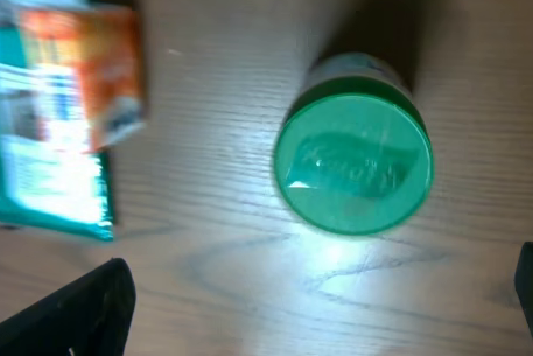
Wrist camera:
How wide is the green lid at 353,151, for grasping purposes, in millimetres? 63 millimetres.
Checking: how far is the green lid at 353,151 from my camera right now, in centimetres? 15.0 centimetres.
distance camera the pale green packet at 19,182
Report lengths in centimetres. 25.8 centimetres.
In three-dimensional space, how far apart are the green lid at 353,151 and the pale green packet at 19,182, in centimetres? 24.5 centimetres.
